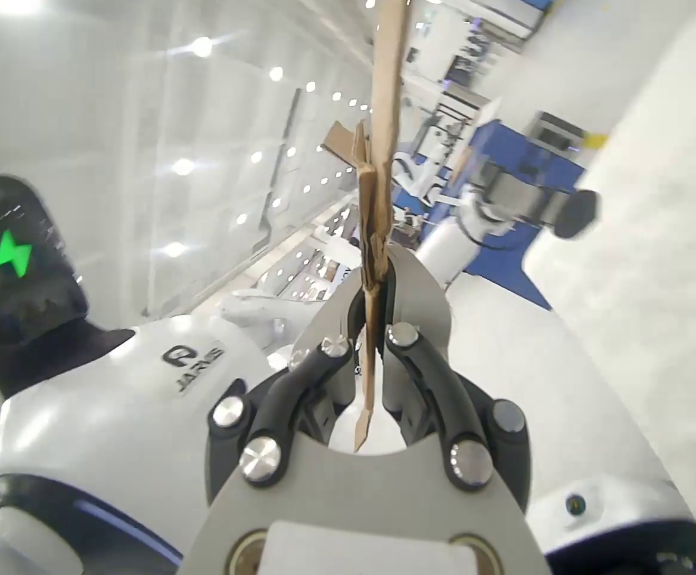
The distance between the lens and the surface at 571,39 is 9.5 feet.
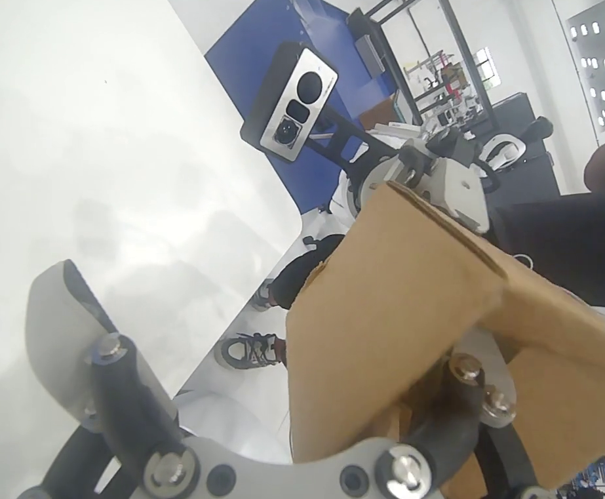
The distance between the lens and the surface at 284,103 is 0.6 feet.
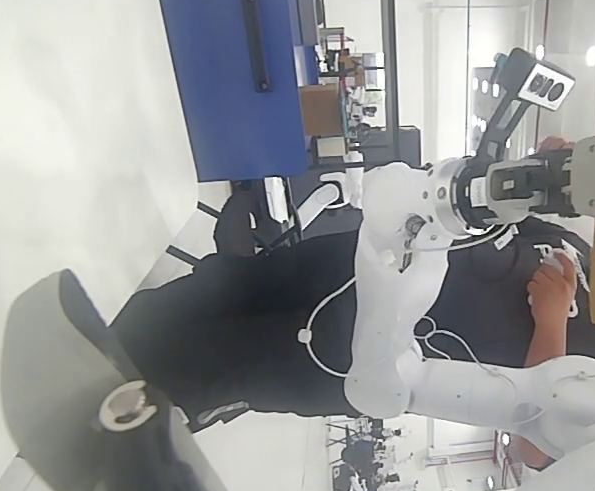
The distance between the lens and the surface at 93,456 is 0.3 feet.
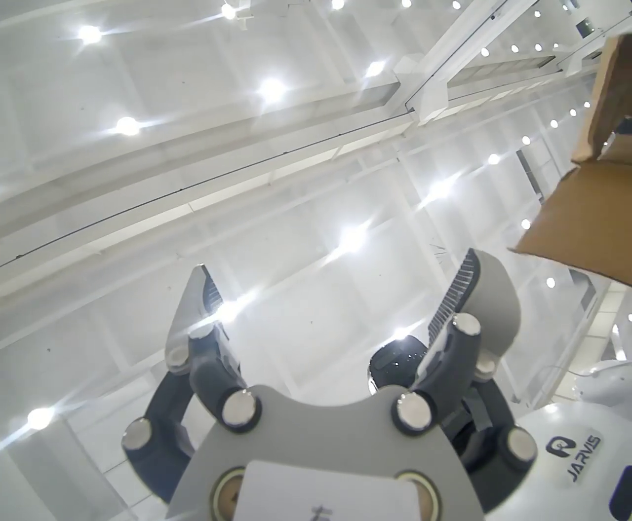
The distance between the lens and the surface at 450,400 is 0.2 feet.
